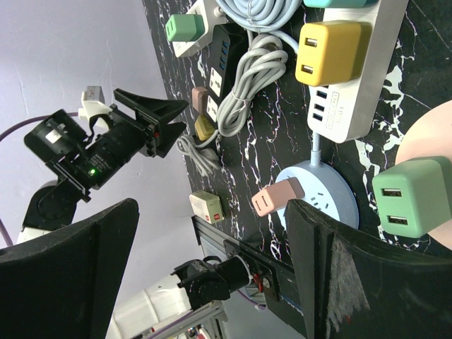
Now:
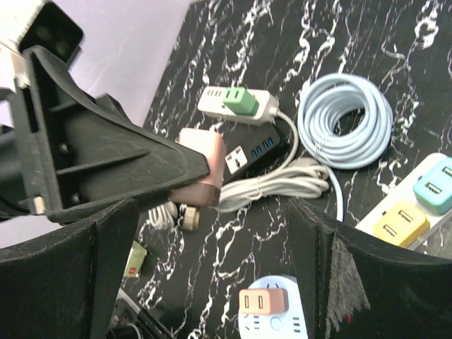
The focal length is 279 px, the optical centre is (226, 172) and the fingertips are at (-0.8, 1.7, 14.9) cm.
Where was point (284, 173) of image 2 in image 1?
[242, 68]
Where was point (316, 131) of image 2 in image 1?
[241, 5]
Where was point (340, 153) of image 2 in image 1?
[268, 11]
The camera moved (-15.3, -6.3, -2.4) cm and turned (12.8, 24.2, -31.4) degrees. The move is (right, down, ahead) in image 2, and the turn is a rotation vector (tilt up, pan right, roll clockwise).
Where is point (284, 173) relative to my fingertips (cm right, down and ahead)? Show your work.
In image 1: (242, 68)
Lens distortion: small
Corrected for the turn = (242, 68) rotated by (-12.8, -24.2, 31.4) degrees = (163, 122)
Shift in x = 163 - 284 = -121 px
Pixels from centre = 163 - 226 = -63 px
Depth = (focal length * move right - pixels from centre * move ahead) / shift = (279 * (-15.3) - (-63) * (-2.4)) / (-121) = (-4268.7 - 151.2) / (-121) = -4419.9 / (-121) = 36.5 cm
Right of the camera = (x - centre x) * depth / focal length = (284 - 226) * 36.5 / 279 = 7.6 cm
Down from the camera = (y - centre y) * depth / focal length = (173 - 172) * 36.5 / 279 = 0.1 cm
Offset = (right, down, depth) - fingertips = (7.6, 0.1, 36.5) - (-0.8, 1.7, 14.9) = (8.4, -1.6, 21.6) cm
Would closing now pinch that exact spot? no
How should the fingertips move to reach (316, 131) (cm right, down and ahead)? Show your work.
In image 1: (241, 5)
Lens distortion: small
Corrected for the turn = (241, 5) rotated by (-12.8, -24.2, 31.4) degrees = (193, 77)
Shift in x = 193 - 316 = -123 px
Pixels from centre = 193 - 226 = -33 px
Depth = (focal length * move right - pixels from centre * move ahead) / shift = (279 * (-15.3) - (-33) * (-2.4)) / (-123) = (-4268.7 - 79.2) / (-123) = -4347.9 / (-123) = 35.3 cm
Right of the camera = (x - centre x) * depth / focal length = (316 - 226) * 35.3 / 279 = 11.4 cm
Down from the camera = (y - centre y) * depth / focal length = (131 - 172) * 35.3 / 279 = -5.2 cm
Offset = (right, down, depth) - fingertips = (11.4, -5.2, 35.3) - (-0.8, 1.7, 14.9) = (12.2, -6.9, 20.4) cm
Would closing now pinch that exact spot? no
